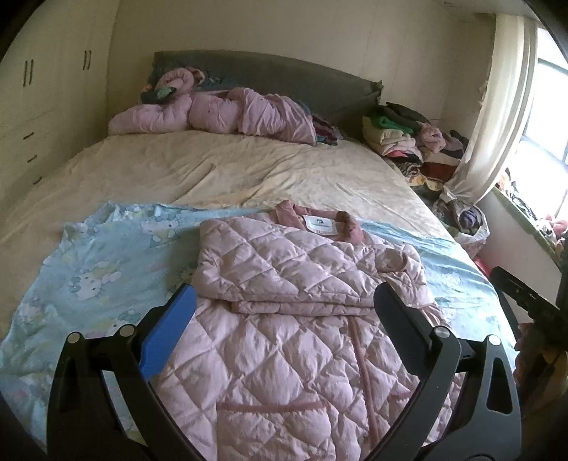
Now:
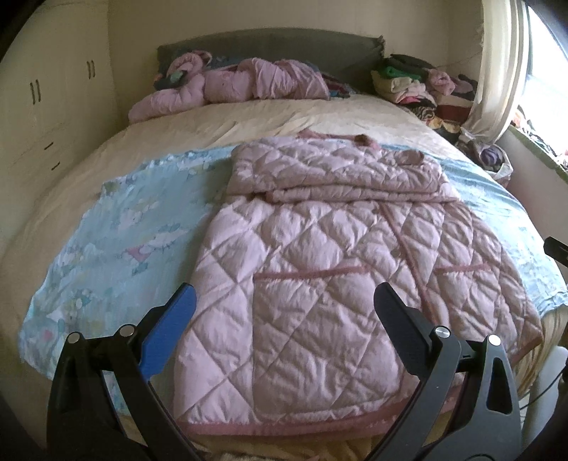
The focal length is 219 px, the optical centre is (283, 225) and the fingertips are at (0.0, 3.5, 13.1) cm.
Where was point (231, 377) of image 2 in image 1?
out of view
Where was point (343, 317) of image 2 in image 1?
[296, 448]
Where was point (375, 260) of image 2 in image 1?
[333, 394]
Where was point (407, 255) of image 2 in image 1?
[365, 384]
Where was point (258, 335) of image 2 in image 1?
[222, 454]
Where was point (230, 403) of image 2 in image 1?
out of view
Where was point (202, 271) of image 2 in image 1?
[167, 391]
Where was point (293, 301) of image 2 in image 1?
[253, 434]
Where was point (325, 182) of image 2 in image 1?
[296, 301]
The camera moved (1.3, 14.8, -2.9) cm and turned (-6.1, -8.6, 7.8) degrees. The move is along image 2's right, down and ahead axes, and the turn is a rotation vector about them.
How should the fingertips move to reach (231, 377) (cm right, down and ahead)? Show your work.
Match in image 1: out of view, so can't triangulate
Estimated depth ≈ 16.4 cm
Right of the camera ≈ -4.9 cm
Down from the camera ≈ 14.2 cm
Offset = (right, down, depth) - fingertips = (-4.9, 14.2, 16.4) - (0.0, 3.5, 13.1) = (-4.9, 10.7, 3.3) cm
Would closing now pinch that exact spot? no
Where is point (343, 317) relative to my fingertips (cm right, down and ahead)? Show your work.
Match in image 1: (296, 448)
Lens distortion: too large to triangulate
Estimated depth ≈ 20.8 cm
Right of the camera ≈ 6.3 cm
Down from the camera ≈ 9.6 cm
Offset = (right, down, depth) - fingertips = (6.3, 9.6, 20.8) - (0.0, 3.5, 13.1) = (6.3, 6.1, 7.7) cm
Would closing now pinch that exact spot? no
